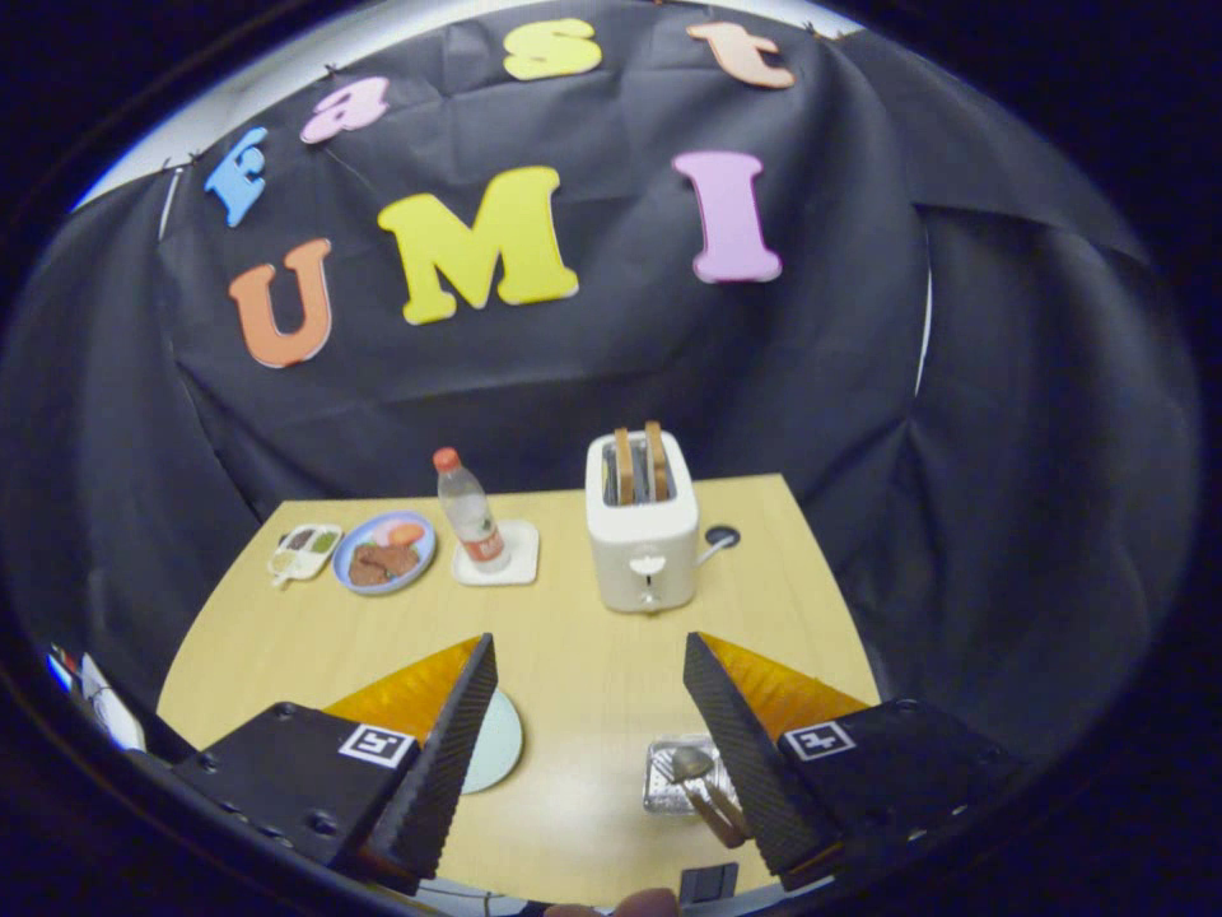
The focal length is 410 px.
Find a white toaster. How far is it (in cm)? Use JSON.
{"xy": [643, 521], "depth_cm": 42.4}
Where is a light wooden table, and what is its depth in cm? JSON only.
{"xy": [581, 636], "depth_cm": 48.1}
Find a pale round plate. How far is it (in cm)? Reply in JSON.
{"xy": [502, 745], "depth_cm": 33.6}
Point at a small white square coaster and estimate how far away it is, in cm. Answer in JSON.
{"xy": [517, 561], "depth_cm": 60.7}
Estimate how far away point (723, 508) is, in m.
0.664
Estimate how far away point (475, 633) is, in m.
0.492
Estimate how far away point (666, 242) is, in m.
0.590
